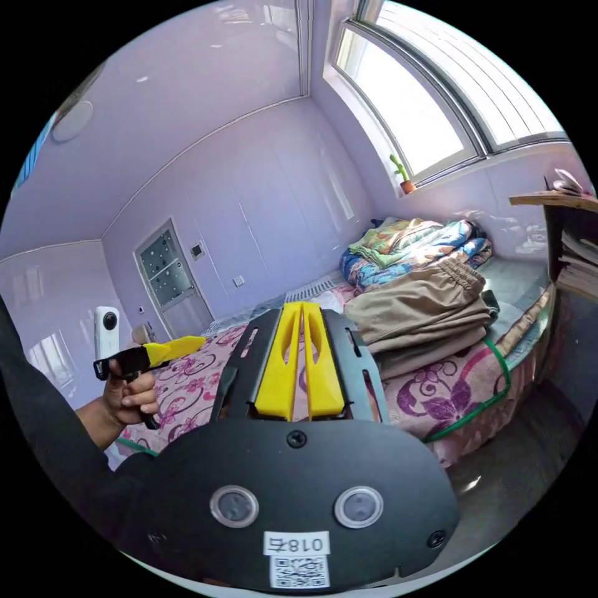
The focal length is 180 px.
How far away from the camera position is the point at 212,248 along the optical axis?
5.937 feet

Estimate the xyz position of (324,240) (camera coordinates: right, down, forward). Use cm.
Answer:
(24.4, -68.8, 177.7)

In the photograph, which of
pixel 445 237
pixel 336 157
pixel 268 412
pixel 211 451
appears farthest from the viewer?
pixel 336 157

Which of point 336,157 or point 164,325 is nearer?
point 336,157

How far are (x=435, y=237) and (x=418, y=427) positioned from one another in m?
0.851

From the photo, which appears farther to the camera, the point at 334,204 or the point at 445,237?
the point at 334,204

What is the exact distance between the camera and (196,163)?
1.487 meters

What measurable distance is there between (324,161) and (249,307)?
1.844 m

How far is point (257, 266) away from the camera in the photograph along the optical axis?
1.858 m

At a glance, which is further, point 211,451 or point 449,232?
point 449,232

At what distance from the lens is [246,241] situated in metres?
1.782

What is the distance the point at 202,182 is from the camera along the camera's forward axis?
1.572 metres

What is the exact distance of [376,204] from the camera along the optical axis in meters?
1.609

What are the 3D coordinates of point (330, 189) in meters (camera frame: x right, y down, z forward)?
(0.312, -1.228, 1.625)

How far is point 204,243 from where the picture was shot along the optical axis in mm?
1790

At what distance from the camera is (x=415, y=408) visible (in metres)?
0.264

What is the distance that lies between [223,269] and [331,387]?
2.069 meters

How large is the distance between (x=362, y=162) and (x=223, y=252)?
5.895 feet

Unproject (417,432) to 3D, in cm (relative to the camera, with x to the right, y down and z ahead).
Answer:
(21.5, 23.6, 23.1)

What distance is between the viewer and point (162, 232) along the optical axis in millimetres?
1751

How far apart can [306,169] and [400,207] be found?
1.060 m

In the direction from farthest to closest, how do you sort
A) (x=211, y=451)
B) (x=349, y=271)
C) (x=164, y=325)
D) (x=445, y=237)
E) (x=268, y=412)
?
(x=164, y=325), (x=349, y=271), (x=445, y=237), (x=268, y=412), (x=211, y=451)

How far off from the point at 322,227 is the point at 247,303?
118.2 centimetres
